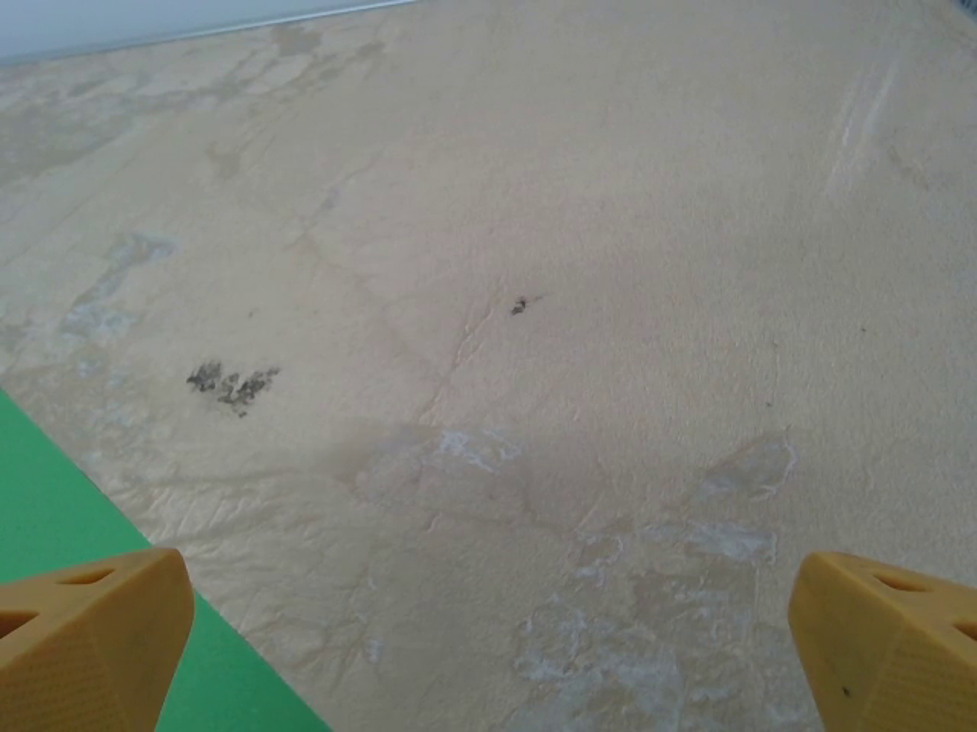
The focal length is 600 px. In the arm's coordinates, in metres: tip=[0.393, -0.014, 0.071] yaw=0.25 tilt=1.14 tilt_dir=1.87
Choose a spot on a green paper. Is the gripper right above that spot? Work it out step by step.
Green paper: at (58, 522)
Where the gripper would land: (516, 662)
Error right in the image ≈ -0.133 m
Error up in the image ≈ 0.039 m
Image right, in the arm's axes = (cos(yaw), sin(yaw)) = (cos(0.25), sin(0.25)) = (0.969, 0.247)
Image up, in the arm's axes = (-sin(yaw), cos(yaw)) = (-0.247, 0.969)
Move = error right × image right + error up × image up = -0.133 × (0.969, 0.247) + 0.039 × (-0.247, 0.969) = (-0.139, 0.005) m
Target = tip + move = (0.393, -0.014) + (-0.139, 0.005) = (0.254, -0.009) m
Distance to move = √((-0.139)² + 0.005²) = 0.139 m
Lined up (within 0.02 m)? 0.139 ≥ 0.02, so no
